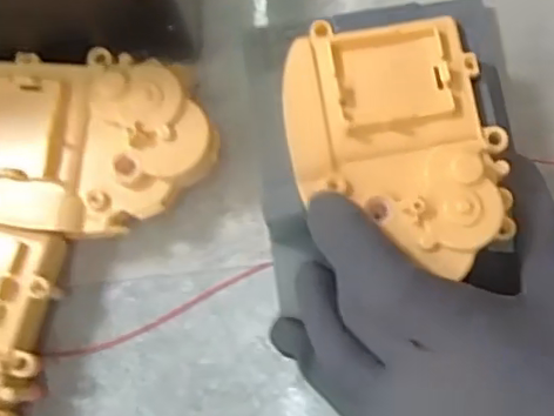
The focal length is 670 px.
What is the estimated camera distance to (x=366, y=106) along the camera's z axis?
237 millimetres

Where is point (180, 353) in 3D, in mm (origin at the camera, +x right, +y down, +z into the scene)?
(-40, 60, 281)

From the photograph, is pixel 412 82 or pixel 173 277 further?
pixel 173 277

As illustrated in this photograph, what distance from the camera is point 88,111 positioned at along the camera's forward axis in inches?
10.77

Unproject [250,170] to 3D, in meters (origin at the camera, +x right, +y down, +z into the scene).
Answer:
(-0.011, -0.016, 0.295)

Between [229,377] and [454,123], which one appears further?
[229,377]

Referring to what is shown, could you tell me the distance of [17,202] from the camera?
270mm

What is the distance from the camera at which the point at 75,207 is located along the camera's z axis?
26.8 cm

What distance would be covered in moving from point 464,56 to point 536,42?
0.079m

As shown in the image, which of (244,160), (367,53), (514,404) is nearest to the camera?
(514,404)

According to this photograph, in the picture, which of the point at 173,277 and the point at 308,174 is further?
the point at 173,277

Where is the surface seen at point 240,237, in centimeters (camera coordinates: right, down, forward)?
(-1.6, 1.3, 29.1)

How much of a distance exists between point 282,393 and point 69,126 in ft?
0.448

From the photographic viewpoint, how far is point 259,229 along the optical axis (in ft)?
0.954

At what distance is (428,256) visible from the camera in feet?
0.724

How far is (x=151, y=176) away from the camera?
0.877ft

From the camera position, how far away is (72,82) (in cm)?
27.6

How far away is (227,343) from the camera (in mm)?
281

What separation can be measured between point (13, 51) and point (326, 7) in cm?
13.5

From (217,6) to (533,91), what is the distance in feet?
0.486

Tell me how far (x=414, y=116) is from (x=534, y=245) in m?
0.063

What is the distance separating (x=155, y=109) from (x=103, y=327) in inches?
3.70

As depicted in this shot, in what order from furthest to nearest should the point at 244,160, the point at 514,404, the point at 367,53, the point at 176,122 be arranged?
the point at 244,160
the point at 176,122
the point at 367,53
the point at 514,404
